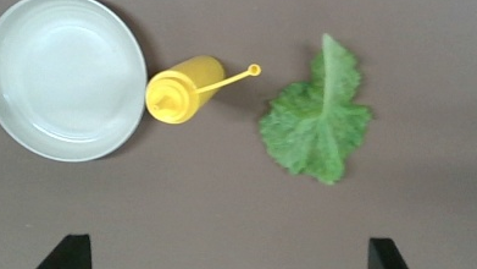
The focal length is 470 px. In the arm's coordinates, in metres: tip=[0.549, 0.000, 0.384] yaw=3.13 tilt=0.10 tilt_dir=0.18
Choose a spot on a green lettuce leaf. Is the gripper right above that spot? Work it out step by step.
Green lettuce leaf: pixel (315, 126)
Spot straight below the gripper: (284, 83)
Gap right in the picture: about 0.035 m
Gap up in the picture: about -0.044 m
Picture right, in the arm's axes = (cos(yaw), sin(yaw)) = (cos(3.13), sin(3.13)) = (-1.000, 0.012)
Picture up, in the arm's axes = (-sin(yaw), cos(yaw)) = (-0.012, -1.000)
Move = gap right * picture right + gap up * picture up = 0.035 * (-1.000, 0.012) + (-0.044) * (-0.012, -1.000) = (-0.034, 0.044) m
Target = tip + move = (0.549, 0.000) + (-0.034, 0.044) = (0.515, 0.044) m
Length of the move = sqrt((-0.034)^2 + 0.044^2) = 0.056 m
Lined up (within 0.02 m)? 0.056 >= 0.02, so no
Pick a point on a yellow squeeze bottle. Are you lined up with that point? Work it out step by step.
Yellow squeeze bottle: pixel (177, 92)
Spot straight below the gripper: (284, 83)
Gap right in the picture: about -0.084 m
Gap up in the picture: about 0.015 m
Picture right, in the arm's axes = (cos(yaw), sin(yaw)) = (cos(3.13), sin(3.13)) = (-1.000, 0.012)
Picture up, in the arm's axes = (-sin(yaw), cos(yaw)) = (-0.012, -1.000)
Move = gap right * picture right + gap up * picture up = -0.084 * (-1.000, 0.012) + 0.015 * (-0.012, -1.000) = (0.084, -0.016) m
Target = tip + move = (0.549, 0.000) + (0.084, -0.016) = (0.633, -0.016) m
Length of the move = sqrt(0.084^2 + (-0.016)^2) = 0.086 m
Lined up (within 0.02 m)? 0.086 >= 0.02, so no
